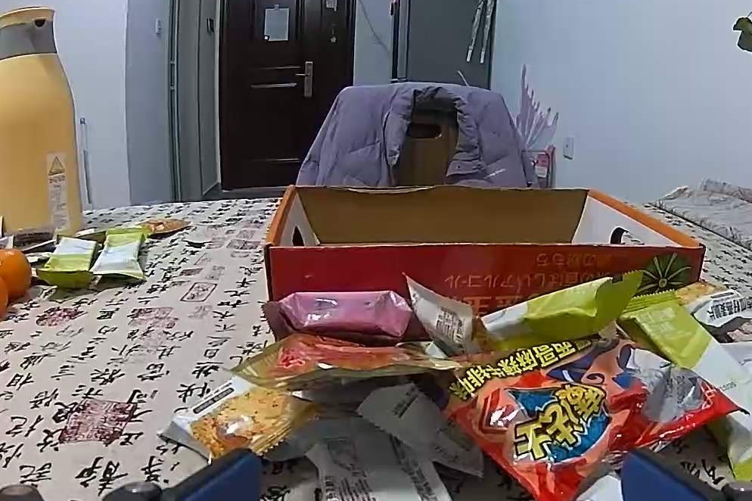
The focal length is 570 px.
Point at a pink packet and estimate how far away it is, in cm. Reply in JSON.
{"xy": [332, 313], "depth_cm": 31.2}
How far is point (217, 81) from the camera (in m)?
4.308
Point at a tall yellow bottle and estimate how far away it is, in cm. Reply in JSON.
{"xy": [29, 146], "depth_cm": 52.4}
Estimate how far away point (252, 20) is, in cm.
417.1
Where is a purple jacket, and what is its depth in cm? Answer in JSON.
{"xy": [357, 146], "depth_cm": 133.8}
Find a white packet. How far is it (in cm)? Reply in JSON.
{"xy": [403, 412], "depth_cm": 25.2}
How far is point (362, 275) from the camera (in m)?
0.362
